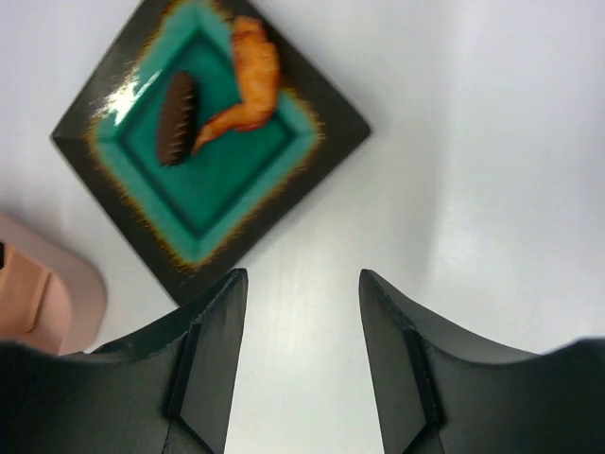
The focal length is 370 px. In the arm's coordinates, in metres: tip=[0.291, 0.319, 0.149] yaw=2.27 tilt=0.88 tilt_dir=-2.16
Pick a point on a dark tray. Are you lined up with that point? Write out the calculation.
Dark tray: pixel (312, 105)
Going straight down, the gripper lands at: (361, 249)
Gap right in the image ≈ -0.030 m
Gap up in the image ≈ 0.104 m
Image right, in the arm's axes = (cos(yaw), sin(yaw)) = (cos(2.27), sin(2.27)) = (-0.644, 0.765)
Image up, in the arm's axes = (-sin(yaw), cos(yaw)) = (-0.765, -0.644)
Move = gap right × image right + gap up × image up = -0.030 × (-0.644, 0.765) + 0.104 × (-0.765, -0.644) = (-0.060, -0.090) m
Goal = tip + move = (0.291, 0.319) + (-0.060, -0.090) = (0.231, 0.229) m
Distance to move = √((-0.060)² + (-0.090)²) = 0.108 m
Lined up (within 0.02 m)? 0.108 ≥ 0.02, so no
